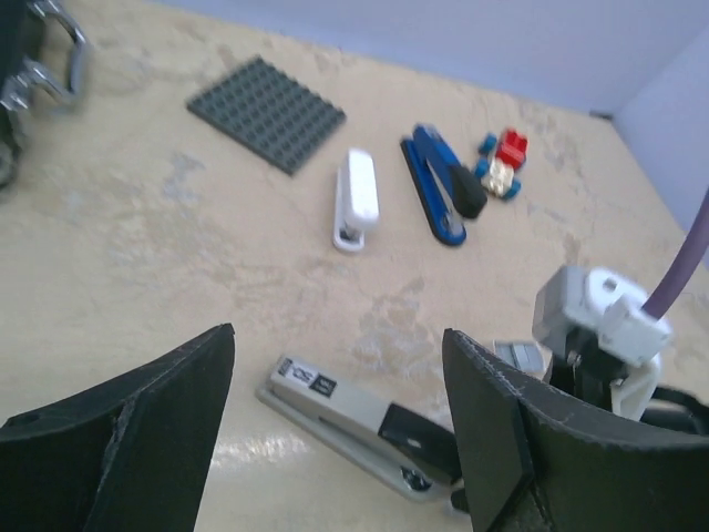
[INFO] point (594, 241) depth from viewpoint: 580 millimeters
[INFO] the grey stapler at (342, 407) distance from viewpoint: 283 millimeters
[INFO] point (165, 94) vs point (470, 440) farther: Point (165, 94)
